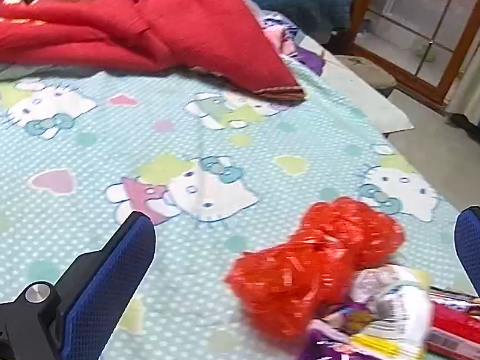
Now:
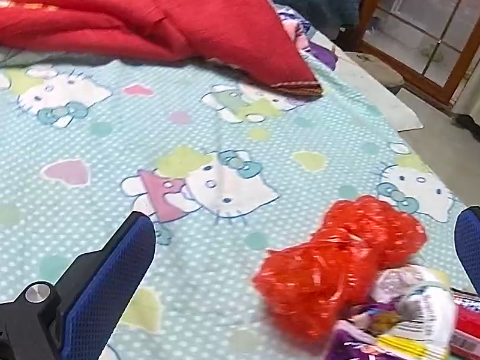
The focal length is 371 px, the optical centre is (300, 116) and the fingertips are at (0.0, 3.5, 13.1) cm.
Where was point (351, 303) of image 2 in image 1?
[327, 303]
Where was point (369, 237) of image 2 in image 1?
[345, 237]
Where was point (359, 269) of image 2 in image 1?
[334, 270]
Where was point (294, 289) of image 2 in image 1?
[263, 289]
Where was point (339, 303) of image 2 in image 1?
[313, 303]
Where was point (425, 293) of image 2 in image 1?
[399, 292]
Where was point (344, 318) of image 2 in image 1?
[318, 318]
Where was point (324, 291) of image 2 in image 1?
[297, 291]
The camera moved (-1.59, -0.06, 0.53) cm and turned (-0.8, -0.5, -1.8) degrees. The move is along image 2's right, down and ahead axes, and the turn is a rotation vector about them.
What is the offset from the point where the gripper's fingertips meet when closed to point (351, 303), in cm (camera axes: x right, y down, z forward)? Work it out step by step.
Match in image 1: (327, 303)
Lens distortion: too large to triangulate
Estimated depth ≈ 19.5 cm
Right of the camera ≈ 3.0 cm
Down from the camera ≈ 10.9 cm
Offset = (right, down, depth) - fingertips = (3.0, 10.9, 19.5) - (0.0, 3.5, 13.1) = (3.0, 7.4, 6.4) cm
If I closed now, would that point be between the fingertips? no
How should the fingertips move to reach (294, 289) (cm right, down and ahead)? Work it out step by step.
Match in image 1: (263, 289)
Lens distortion: too large to triangulate
Estimated depth ≈ 16.5 cm
Right of the camera ≈ -0.3 cm
Down from the camera ≈ 8.3 cm
Offset = (right, down, depth) - fingertips = (-0.3, 8.3, 16.5) - (0.0, 3.5, 13.1) = (-0.3, 4.8, 3.4) cm
If I closed now, would that point be between the fingertips? no
